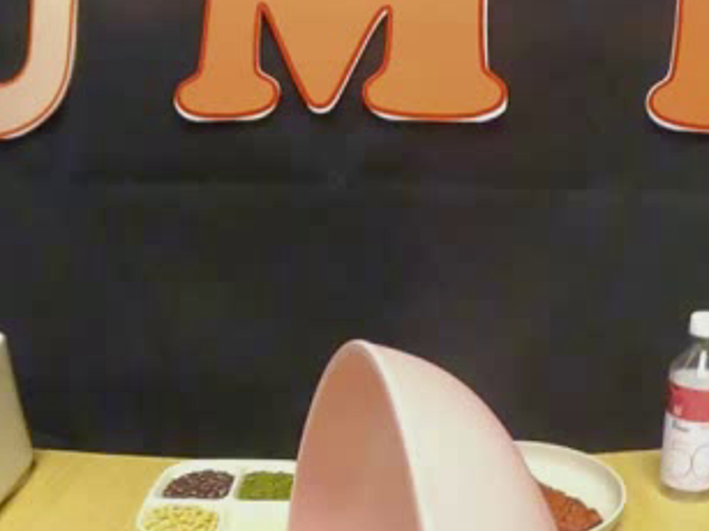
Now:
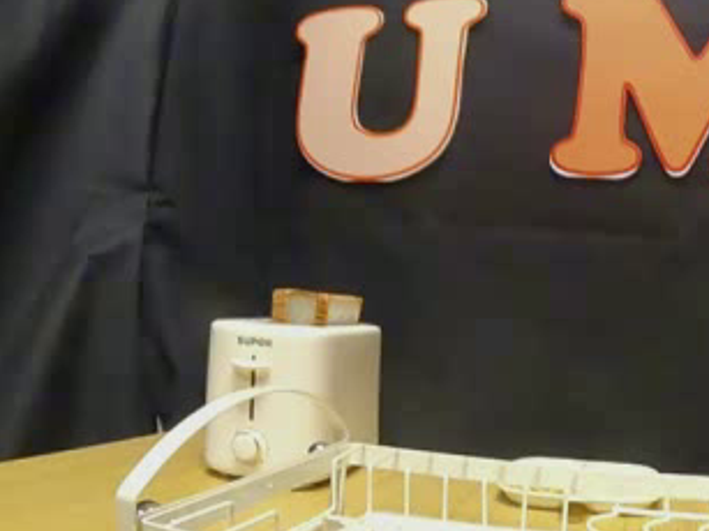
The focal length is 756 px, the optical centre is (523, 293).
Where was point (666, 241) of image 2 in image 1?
[317, 187]
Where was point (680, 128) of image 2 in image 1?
[324, 54]
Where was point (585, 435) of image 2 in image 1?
[248, 412]
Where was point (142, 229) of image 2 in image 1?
out of view
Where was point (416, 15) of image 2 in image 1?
out of view
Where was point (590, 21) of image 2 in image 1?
out of view
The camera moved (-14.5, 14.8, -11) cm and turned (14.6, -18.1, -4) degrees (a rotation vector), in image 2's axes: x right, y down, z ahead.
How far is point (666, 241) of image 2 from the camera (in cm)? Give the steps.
In image 1: (317, 187)
Lens distortion: too large to triangulate
Estimated depth ≈ 90.9 cm
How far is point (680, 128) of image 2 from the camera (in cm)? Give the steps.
In image 1: (324, 54)
Lens distortion: too large to triangulate
Estimated depth ≈ 91.8 cm
